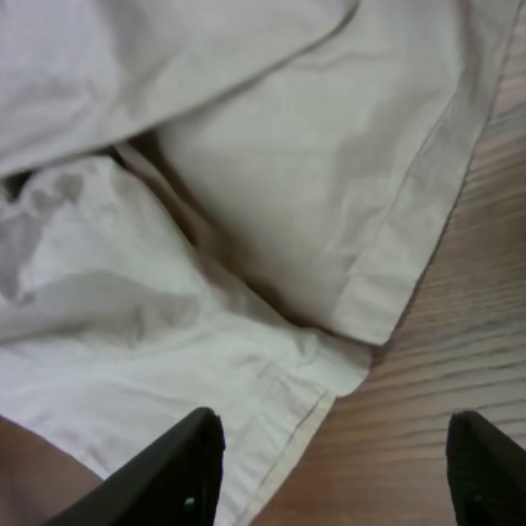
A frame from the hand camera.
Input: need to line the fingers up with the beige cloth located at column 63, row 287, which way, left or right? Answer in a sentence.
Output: In the photo, the beige cloth located at column 63, row 287 is found to the left of the gripper.
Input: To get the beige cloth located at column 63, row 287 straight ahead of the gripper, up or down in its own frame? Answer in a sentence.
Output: To aim directly at the beige cloth located at column 63, row 287, the end effector must shift, in its own frame, down.
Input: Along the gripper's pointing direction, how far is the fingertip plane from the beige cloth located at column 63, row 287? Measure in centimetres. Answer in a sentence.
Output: Along the tool axis, the beige cloth located at column 63, row 287 sits beyond the tool tip by 19.8 cm.
